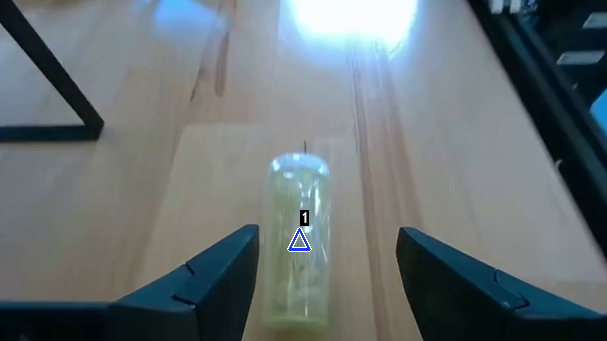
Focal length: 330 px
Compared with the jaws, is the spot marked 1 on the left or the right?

Left

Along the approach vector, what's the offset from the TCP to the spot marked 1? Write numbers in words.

Two centimetres

